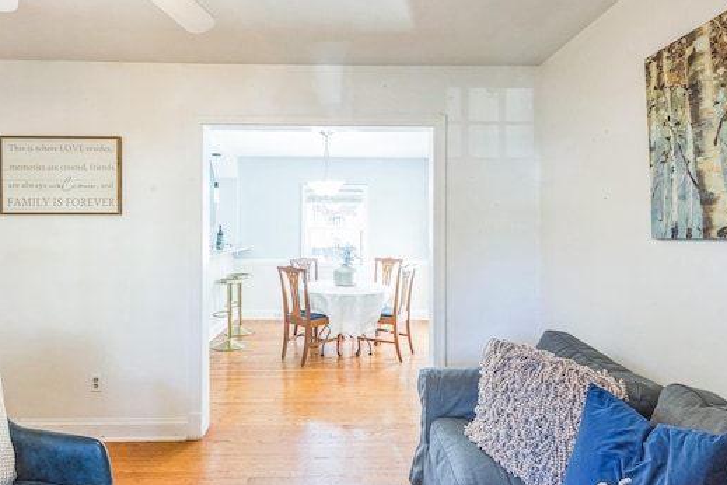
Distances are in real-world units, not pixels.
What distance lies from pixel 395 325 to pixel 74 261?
2929mm

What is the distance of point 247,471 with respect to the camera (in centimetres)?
238

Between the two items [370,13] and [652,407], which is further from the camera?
[370,13]

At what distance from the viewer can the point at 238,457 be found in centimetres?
252

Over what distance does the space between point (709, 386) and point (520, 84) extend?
1996 mm

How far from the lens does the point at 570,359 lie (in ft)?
5.92

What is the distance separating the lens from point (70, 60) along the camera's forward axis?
103 inches

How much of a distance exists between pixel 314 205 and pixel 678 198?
517cm

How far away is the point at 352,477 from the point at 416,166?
15.6 ft

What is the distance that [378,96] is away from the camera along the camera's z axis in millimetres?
2747

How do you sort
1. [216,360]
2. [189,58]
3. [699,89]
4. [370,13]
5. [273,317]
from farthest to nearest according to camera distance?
[273,317] > [216,360] > [189,58] > [370,13] > [699,89]

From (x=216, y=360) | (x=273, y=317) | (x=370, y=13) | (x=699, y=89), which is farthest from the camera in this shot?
(x=273, y=317)

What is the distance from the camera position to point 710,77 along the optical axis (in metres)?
1.43

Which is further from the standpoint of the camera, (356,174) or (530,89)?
(356,174)

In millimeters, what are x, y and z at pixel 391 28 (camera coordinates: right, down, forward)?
(145, -1116, 2182)

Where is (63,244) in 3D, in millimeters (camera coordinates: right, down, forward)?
(-1920, 11, 2675)

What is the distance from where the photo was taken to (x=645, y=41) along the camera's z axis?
1790 mm

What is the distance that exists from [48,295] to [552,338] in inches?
118

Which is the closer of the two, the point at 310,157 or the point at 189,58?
the point at 189,58

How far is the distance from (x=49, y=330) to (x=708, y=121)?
11.5 ft

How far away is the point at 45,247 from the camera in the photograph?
2667 mm

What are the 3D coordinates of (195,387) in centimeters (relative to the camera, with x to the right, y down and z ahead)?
(-108, 93, 274)

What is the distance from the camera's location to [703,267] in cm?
152
